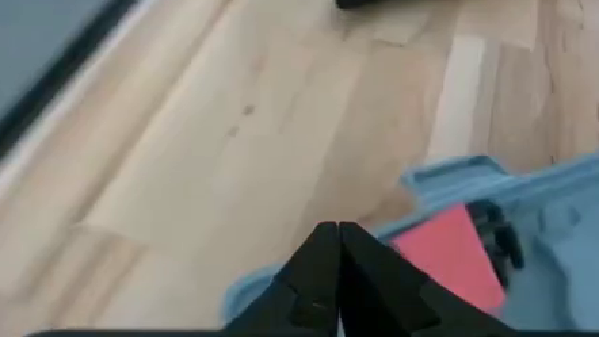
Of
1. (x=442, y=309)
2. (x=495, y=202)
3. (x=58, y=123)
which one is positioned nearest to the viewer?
(x=442, y=309)

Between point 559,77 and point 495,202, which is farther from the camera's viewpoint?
point 559,77

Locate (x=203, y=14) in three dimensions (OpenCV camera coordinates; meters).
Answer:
(-0.057, -0.092, 0.258)

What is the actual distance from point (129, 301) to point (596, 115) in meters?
0.235

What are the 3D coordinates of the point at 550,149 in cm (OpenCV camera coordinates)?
(11.9, -0.9, 20.9)

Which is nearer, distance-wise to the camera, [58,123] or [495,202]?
[495,202]

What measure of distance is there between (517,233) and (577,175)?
40 millimetres

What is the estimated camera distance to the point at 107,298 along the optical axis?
0.560ft

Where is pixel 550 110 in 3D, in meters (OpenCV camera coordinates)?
(0.127, -0.029, 0.221)

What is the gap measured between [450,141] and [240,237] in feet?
0.358

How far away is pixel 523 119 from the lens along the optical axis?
0.715 ft

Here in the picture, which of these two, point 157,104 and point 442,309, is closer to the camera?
point 442,309

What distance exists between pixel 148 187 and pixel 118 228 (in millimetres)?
22

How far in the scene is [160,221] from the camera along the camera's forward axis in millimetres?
188

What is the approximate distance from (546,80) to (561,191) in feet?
0.243

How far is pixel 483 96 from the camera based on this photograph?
226 mm

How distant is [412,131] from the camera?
213 millimetres

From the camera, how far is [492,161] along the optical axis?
19.8 centimetres

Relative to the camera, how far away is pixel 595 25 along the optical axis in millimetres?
255

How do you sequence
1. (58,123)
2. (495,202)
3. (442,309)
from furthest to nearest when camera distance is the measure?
(58,123)
(495,202)
(442,309)

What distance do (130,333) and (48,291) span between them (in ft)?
0.543

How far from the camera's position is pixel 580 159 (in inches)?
7.49

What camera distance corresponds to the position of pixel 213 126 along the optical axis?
215 mm
